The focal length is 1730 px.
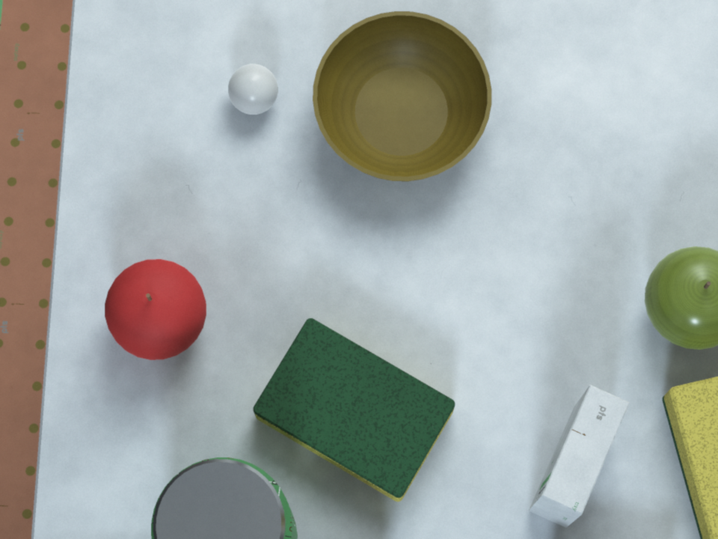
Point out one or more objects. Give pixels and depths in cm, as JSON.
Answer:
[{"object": "sponge", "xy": [354, 409], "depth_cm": 109.7}, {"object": "bowl", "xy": [402, 96], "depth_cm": 117.3}]

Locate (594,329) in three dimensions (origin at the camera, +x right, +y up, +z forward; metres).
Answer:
(0.155, -0.039, 1.138)

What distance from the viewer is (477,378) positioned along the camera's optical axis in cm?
113.1

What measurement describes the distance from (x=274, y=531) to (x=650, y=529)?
25.8 cm

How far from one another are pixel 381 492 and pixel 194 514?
0.503 ft

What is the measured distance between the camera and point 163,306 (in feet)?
3.554

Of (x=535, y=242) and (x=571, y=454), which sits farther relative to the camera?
(x=535, y=242)

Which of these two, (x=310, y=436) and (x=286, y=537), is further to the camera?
(x=310, y=436)

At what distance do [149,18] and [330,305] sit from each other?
23.8cm

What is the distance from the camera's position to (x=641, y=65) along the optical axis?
118.2 centimetres

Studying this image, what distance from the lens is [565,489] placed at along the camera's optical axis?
102.8cm

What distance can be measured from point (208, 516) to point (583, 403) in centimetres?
23.4

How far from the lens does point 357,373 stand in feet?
3.618

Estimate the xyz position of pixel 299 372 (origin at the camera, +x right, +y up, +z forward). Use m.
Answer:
(-0.038, -0.065, 1.103)

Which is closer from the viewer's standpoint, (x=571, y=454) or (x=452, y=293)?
(x=571, y=454)

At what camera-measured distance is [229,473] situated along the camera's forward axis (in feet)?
3.311

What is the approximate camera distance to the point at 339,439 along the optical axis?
109.3 cm

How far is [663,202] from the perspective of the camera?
1.159m
